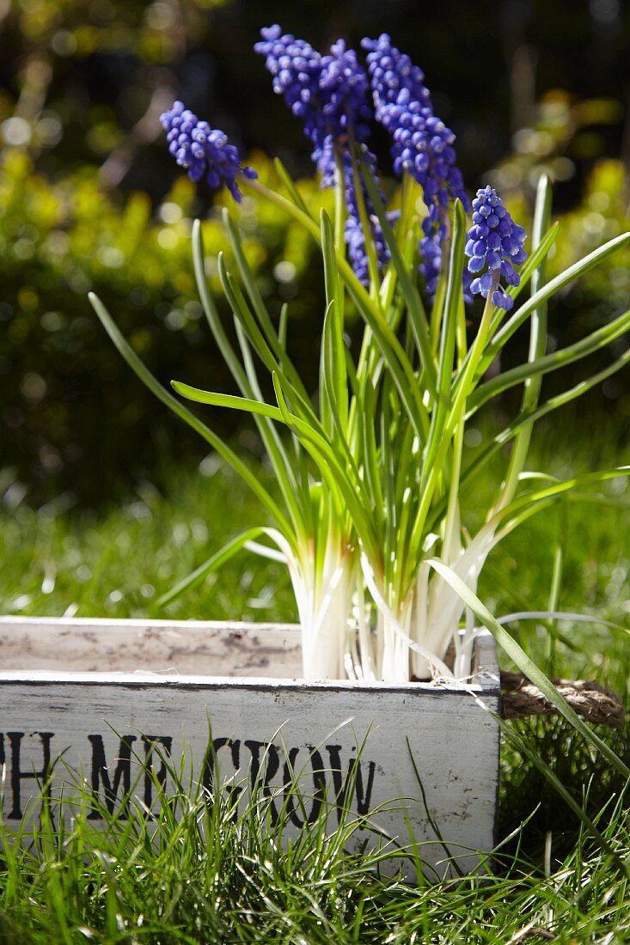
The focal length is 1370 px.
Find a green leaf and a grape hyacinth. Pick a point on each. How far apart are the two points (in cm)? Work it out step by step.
Green leaf: pixel (188, 415), depth ≈ 47.9 cm
Grape hyacinth: pixel (416, 144), depth ≈ 44.5 cm
Gap in the image plane ≈ 11.6 cm
Depth gap = 47.9 − 44.5 = 3.4 cm
Distance = √(gap in the image plane² + depth gap²) = √(11.6² + 3.4²) = 12.1 cm
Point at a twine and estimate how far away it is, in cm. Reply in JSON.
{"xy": [571, 691], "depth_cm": 45.6}
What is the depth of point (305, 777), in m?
0.435
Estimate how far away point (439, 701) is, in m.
0.426
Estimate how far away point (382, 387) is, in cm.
48.9
